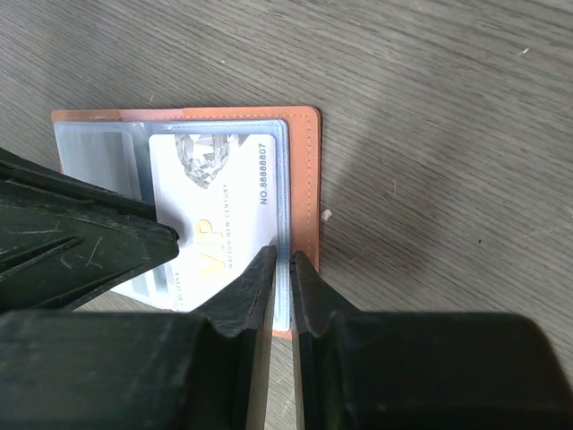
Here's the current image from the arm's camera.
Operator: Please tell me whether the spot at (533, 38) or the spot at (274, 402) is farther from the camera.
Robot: the spot at (274, 402)
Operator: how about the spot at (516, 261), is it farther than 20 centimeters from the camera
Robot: no
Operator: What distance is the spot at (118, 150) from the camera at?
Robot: about 17.1 centimeters
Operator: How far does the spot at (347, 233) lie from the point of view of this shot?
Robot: about 14.1 centimeters
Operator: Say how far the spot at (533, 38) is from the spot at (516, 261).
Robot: about 6.9 centimeters
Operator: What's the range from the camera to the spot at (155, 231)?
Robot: about 14.0 centimeters
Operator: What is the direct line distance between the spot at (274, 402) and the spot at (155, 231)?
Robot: about 11.0 centimeters
